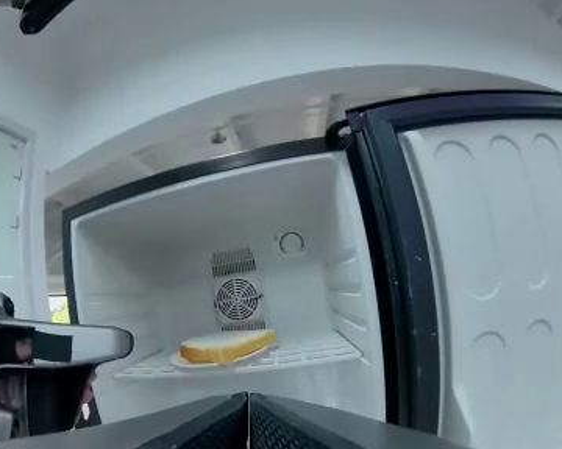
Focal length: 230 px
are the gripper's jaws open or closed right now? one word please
closed
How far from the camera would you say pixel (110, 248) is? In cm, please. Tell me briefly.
Looks like 32.8 centimetres.
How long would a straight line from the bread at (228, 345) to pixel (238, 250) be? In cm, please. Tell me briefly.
Around 22.1 centimetres.
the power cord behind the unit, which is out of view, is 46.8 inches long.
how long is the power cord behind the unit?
the power cord is 46.8 inches long.
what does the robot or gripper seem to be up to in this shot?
it looks like it's either putting food into an open fridge or getting it out.
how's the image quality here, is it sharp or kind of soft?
it's well lit but a bit soft and low-res, with some wide-angle distortion.
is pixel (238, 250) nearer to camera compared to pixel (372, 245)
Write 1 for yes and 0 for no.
0
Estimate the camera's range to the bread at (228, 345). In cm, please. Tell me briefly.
Roughly 26.6 centimetres.
